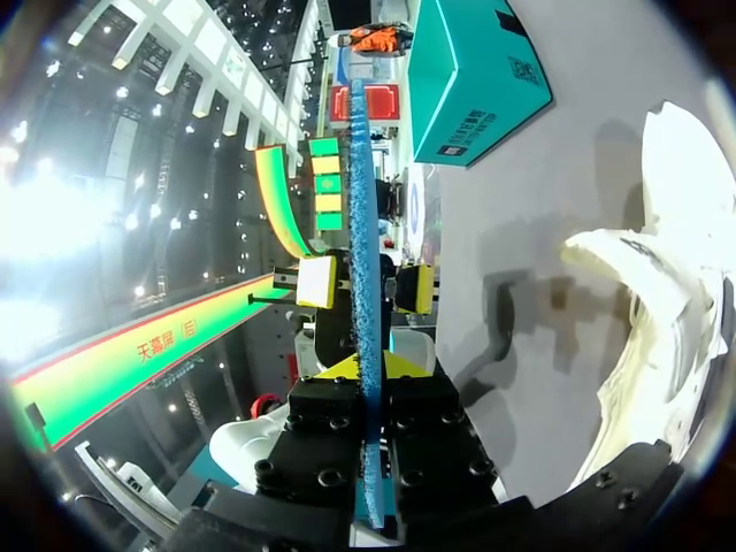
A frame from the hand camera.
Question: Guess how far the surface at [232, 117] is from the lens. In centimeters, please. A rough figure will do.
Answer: About 482 centimeters

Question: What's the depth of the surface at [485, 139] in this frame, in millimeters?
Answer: About 376 millimeters

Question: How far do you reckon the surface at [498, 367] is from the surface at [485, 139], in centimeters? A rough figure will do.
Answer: About 43 centimeters

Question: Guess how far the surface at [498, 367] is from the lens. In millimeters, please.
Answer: About 390 millimeters

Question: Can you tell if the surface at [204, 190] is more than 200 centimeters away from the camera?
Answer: Yes

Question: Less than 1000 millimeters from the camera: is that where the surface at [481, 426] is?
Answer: Yes

